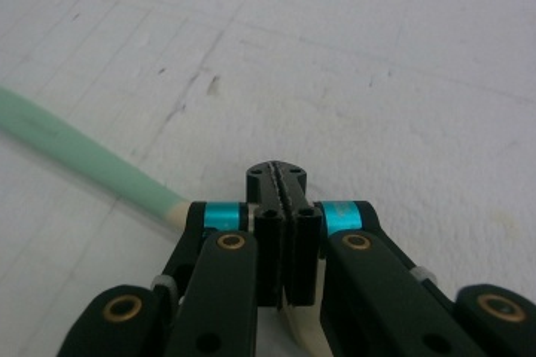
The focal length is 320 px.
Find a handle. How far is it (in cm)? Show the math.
Position in the image: (66, 146)
Edges: (65, 165), (82, 134)
Apparent size = sqrt((82 - 65)**2 + (165 - 134)**2) = 35 px
Real size ~ 1.4 cm
Distance = focal length * real size / apparent size = 320 * 1.4 / 35 = 12.8 cm
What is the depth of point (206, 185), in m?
0.117
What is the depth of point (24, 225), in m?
0.113
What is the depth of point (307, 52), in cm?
14.2
